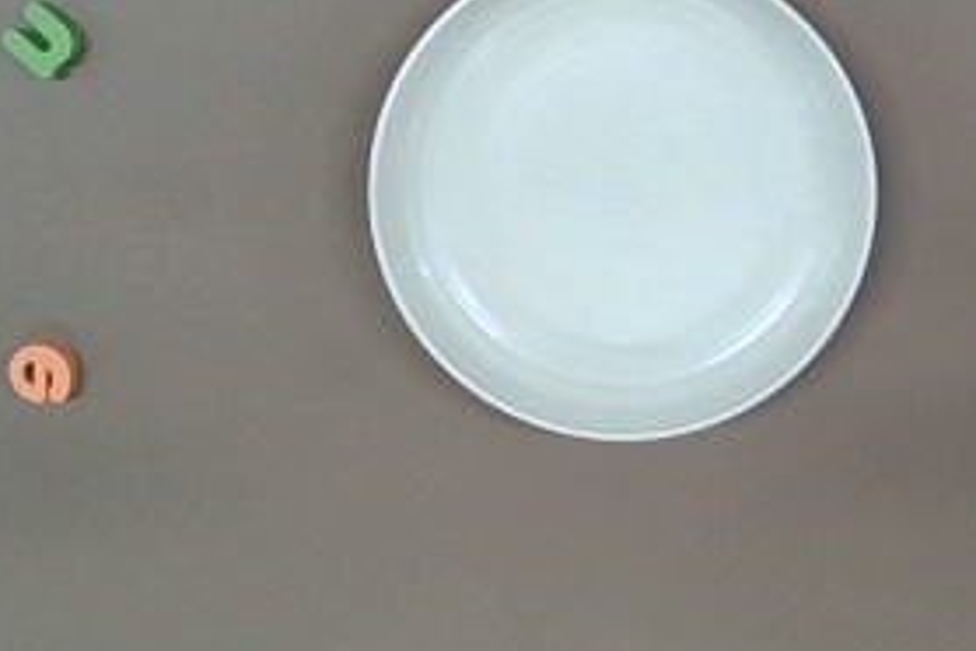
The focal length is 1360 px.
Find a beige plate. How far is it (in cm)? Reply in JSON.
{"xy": [624, 190], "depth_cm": 54.9}
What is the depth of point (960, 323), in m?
0.565
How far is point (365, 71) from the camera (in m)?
0.542
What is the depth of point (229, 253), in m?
0.558
